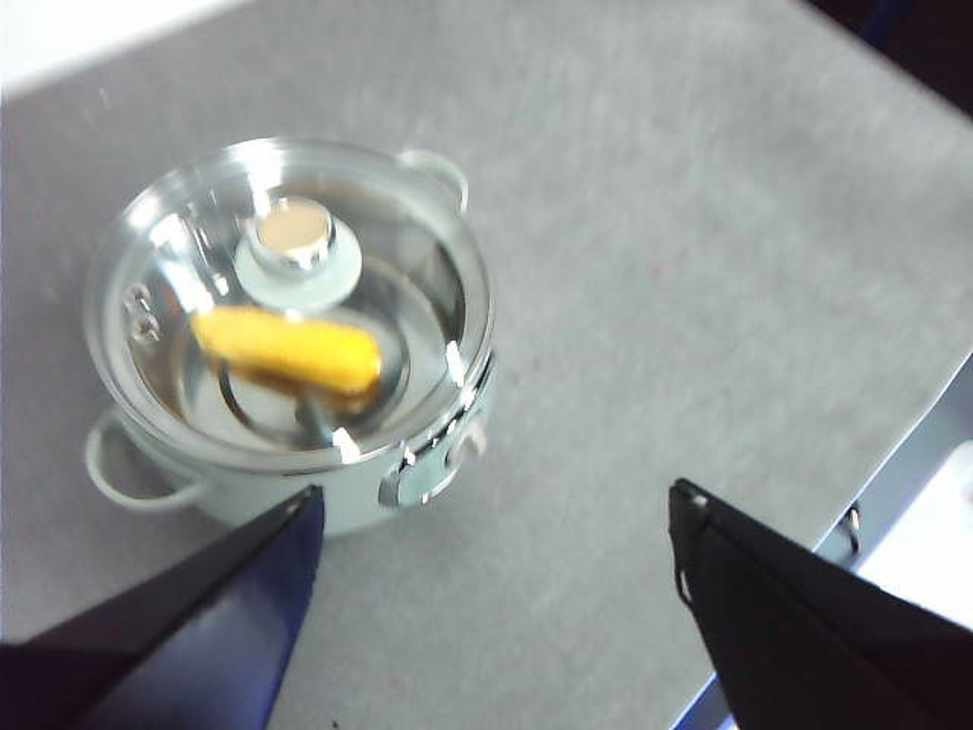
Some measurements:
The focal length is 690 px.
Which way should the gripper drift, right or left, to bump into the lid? left
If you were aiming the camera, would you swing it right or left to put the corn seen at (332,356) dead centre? left
